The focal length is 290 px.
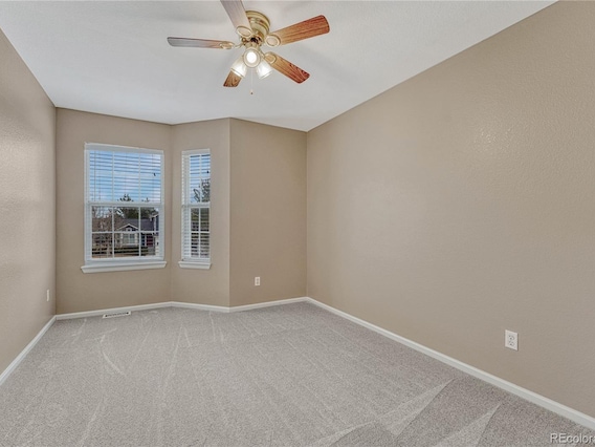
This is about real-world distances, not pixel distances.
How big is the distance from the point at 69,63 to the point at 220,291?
2.90 metres

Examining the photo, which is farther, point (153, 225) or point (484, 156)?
point (153, 225)

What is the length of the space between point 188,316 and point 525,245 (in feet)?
11.5

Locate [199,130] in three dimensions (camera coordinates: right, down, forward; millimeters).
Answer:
(-1381, -1294, 3962)

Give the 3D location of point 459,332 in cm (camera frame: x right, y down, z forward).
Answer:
(133, 90, 246)

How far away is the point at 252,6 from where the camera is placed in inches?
73.1

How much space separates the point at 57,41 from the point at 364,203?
3159mm

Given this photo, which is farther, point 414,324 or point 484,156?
point 414,324

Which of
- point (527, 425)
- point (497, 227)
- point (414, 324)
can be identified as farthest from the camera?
point (414, 324)

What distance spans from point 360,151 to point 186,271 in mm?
2822

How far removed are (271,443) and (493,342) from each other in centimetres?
177

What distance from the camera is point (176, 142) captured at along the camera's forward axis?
4033 millimetres

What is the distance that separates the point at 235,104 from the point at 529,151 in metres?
2.85

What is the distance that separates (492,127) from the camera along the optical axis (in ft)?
7.36

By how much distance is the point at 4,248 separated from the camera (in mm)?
2071

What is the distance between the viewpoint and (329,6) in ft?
6.23

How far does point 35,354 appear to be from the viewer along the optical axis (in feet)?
8.14

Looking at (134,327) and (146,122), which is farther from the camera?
(146,122)

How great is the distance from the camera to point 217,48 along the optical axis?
212cm

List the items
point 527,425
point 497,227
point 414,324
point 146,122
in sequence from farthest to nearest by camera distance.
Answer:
1. point 146,122
2. point 414,324
3. point 497,227
4. point 527,425

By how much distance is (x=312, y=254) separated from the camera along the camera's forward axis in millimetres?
4362

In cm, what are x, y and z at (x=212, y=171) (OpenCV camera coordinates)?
(-119, -72, 393)

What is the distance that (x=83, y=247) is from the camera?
11.5 feet
